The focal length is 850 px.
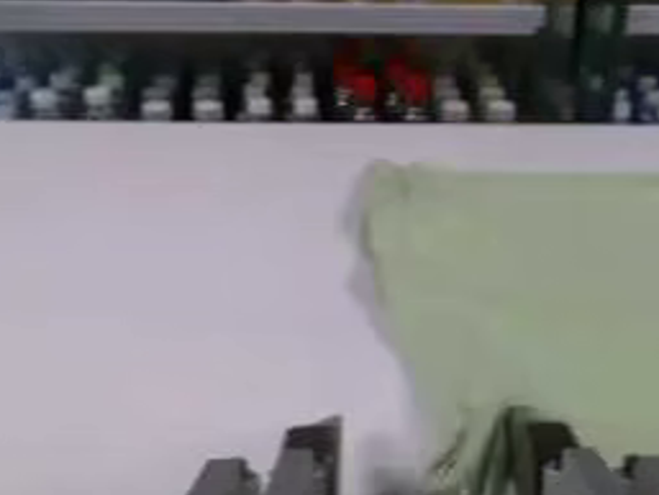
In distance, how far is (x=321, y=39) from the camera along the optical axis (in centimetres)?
136.9

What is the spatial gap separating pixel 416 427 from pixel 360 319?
6.3cm

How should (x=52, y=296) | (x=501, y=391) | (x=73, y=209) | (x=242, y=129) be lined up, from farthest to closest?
(x=242, y=129), (x=73, y=209), (x=52, y=296), (x=501, y=391)

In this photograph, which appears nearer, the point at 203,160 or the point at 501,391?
the point at 501,391

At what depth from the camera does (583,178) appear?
16.79 inches

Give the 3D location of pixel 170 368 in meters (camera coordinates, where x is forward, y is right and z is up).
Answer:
(0.309, -0.057, -0.043)

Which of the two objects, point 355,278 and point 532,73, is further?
point 532,73

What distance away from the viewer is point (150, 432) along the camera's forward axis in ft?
0.922

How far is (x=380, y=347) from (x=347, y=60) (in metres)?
1.047

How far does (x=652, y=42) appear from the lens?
141.5cm

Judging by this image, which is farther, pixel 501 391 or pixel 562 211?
pixel 562 211

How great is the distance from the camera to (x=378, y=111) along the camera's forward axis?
4.070ft

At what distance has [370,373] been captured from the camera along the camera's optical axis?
12.01 inches

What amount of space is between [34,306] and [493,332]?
0.182 meters

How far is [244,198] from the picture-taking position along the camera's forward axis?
0.422 meters

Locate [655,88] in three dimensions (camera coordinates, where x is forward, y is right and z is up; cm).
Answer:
(135.6, 54.0, 26.3)

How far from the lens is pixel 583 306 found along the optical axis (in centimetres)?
33.7

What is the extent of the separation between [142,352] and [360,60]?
1.065m

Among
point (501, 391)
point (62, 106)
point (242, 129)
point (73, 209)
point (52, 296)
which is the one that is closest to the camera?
point (501, 391)

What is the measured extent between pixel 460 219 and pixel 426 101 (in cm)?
89.4

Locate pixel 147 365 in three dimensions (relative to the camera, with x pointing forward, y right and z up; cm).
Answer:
(31.1, -6.6, -4.3)

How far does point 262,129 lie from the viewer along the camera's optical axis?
49.7 cm

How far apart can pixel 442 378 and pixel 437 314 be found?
0.124 feet
